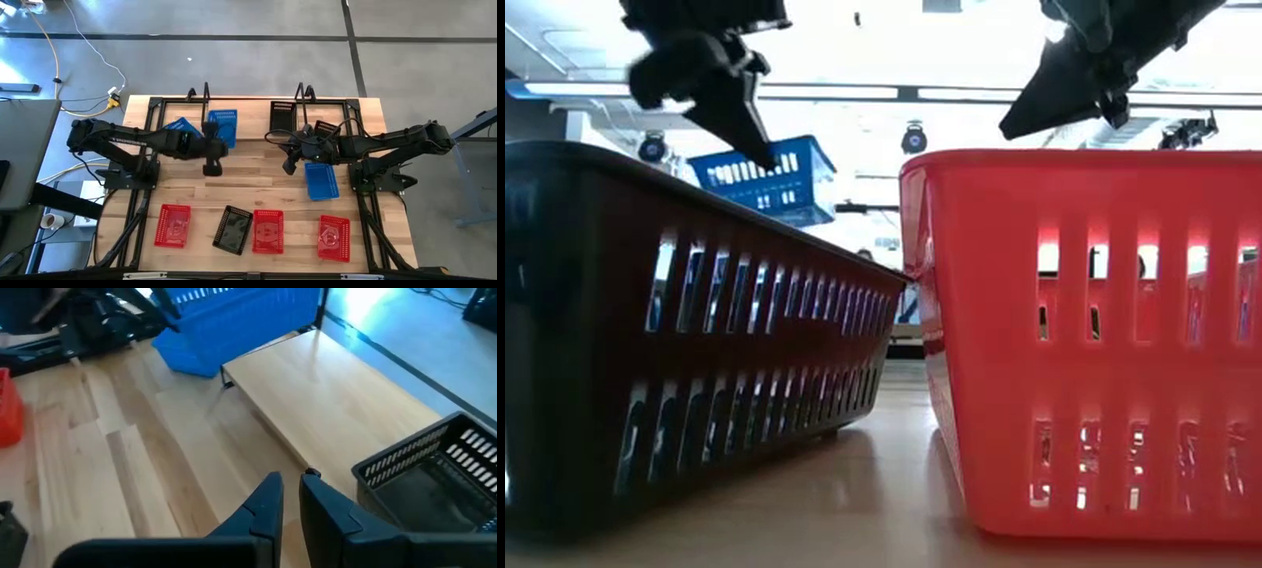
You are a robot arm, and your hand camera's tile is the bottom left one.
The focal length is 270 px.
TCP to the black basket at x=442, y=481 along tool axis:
16.3 cm
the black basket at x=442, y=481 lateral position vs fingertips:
right by 18.6 cm
